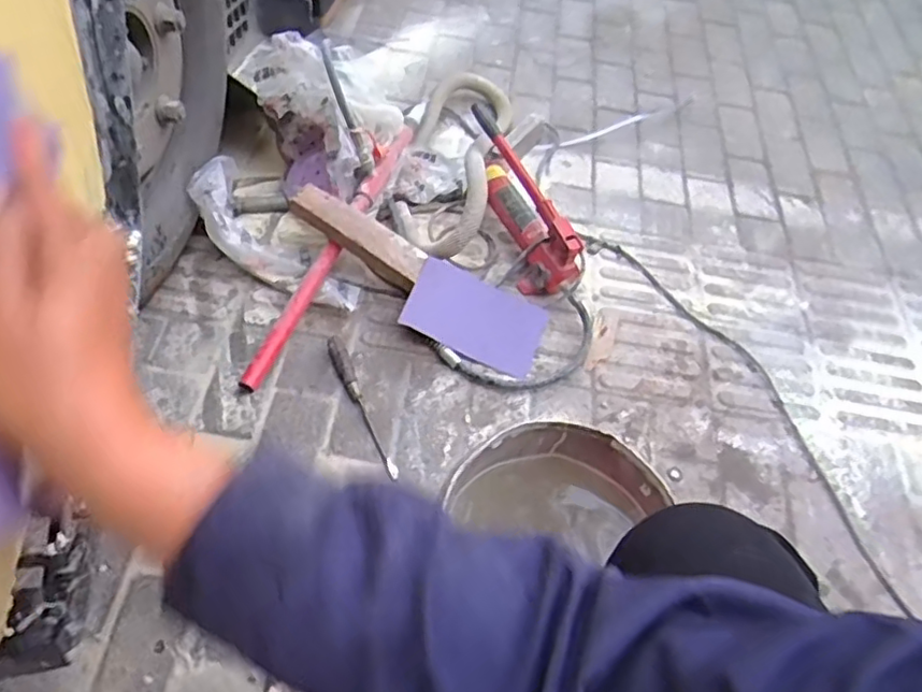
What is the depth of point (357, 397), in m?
1.02
